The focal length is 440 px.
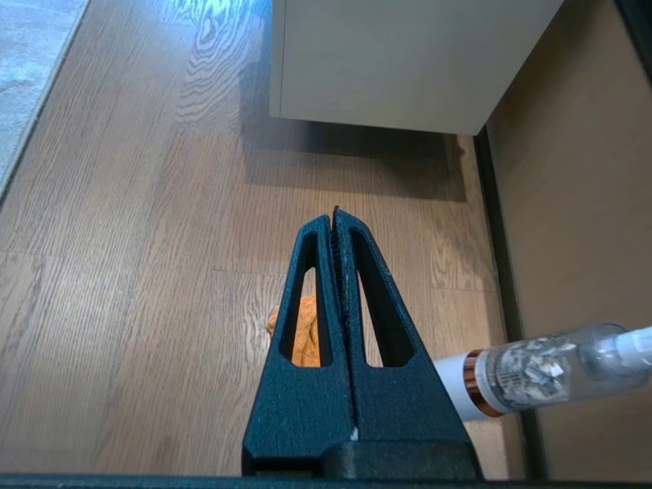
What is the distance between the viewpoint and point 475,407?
0.490 metres

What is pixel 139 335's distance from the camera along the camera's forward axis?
67.8cm

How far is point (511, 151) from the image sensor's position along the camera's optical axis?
0.810 metres

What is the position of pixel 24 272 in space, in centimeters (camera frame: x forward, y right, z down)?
(69.2, -51.5, 4.7)

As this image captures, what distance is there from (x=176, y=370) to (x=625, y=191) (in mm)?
665

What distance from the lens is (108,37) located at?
3.159ft

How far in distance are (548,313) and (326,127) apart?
21.96 inches

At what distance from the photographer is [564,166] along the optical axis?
26.12 inches

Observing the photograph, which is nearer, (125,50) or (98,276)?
(98,276)

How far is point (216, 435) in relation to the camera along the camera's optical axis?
2.073 ft

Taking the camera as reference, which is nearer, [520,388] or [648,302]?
[520,388]

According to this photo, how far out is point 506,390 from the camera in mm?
460

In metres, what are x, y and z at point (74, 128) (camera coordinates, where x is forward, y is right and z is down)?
(0.837, -0.512, -0.235)

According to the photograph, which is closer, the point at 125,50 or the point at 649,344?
the point at 649,344

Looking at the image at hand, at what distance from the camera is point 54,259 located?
711 millimetres

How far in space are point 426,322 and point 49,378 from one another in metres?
0.616

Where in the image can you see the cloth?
[305, 333]

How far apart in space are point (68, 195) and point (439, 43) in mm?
691
